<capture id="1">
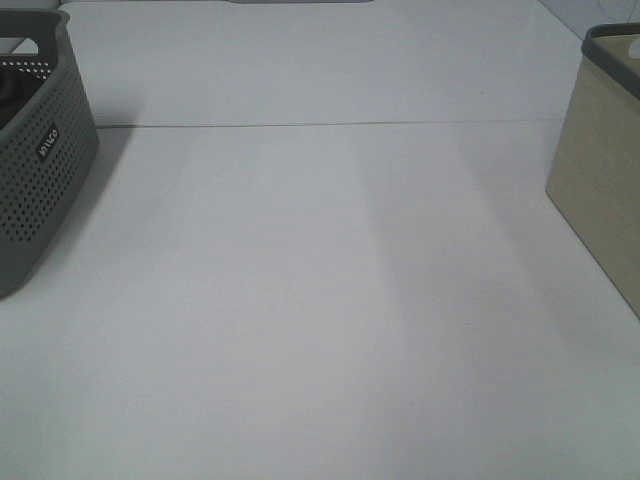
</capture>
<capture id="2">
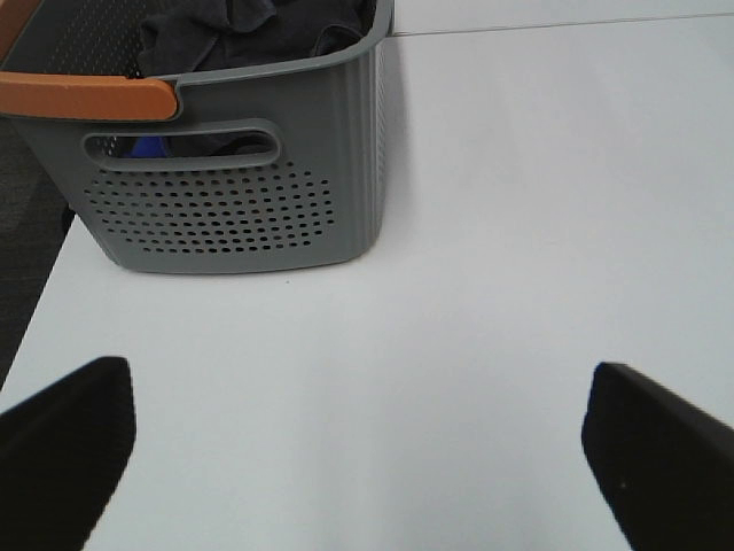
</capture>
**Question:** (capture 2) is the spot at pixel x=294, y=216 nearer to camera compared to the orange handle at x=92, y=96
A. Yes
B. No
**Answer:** B. No

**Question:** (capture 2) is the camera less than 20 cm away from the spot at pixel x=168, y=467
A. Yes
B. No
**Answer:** B. No

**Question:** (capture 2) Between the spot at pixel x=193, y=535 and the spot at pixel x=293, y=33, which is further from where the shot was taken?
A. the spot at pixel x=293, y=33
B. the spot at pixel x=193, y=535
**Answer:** A. the spot at pixel x=293, y=33

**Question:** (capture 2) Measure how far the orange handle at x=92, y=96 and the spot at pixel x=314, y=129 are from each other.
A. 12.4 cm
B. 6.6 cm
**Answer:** A. 12.4 cm

